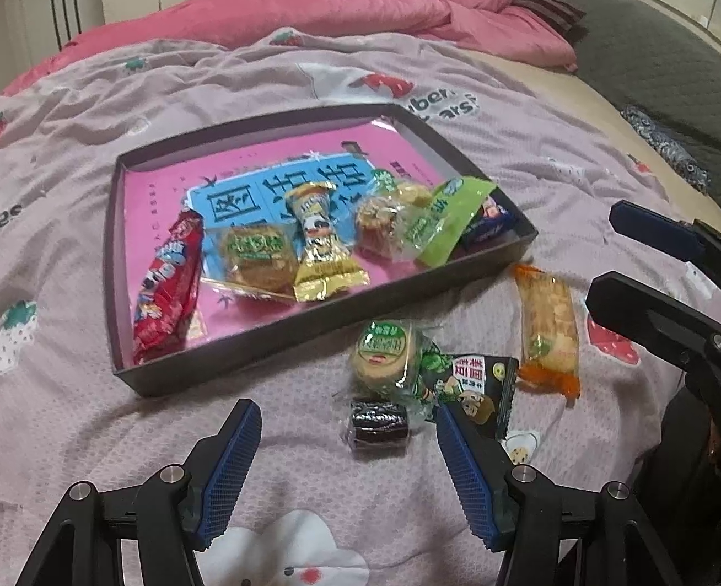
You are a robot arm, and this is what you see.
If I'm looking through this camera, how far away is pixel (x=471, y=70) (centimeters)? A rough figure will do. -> 49 centimeters.
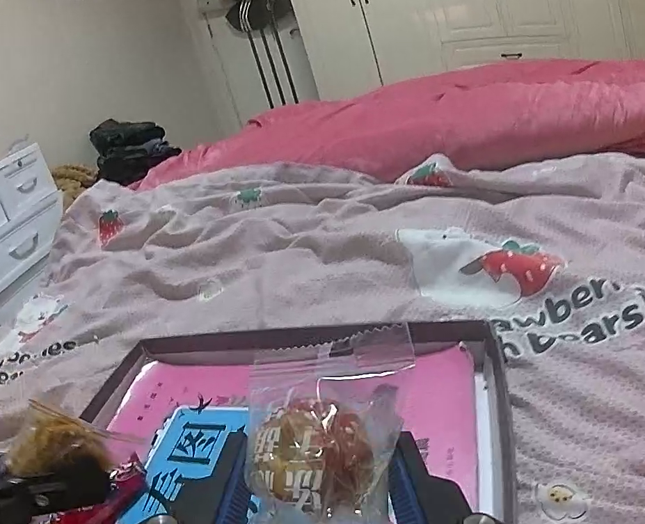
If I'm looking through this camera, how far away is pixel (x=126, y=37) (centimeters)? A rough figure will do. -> 229 centimeters.
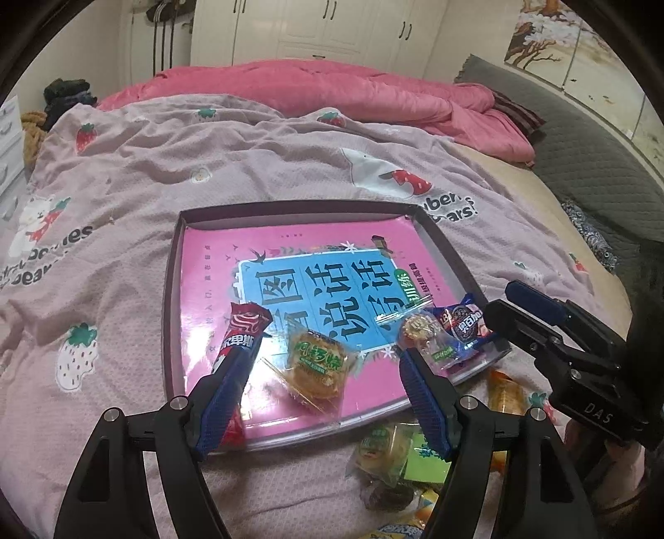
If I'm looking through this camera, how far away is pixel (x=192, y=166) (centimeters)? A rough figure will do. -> 30 centimeters.
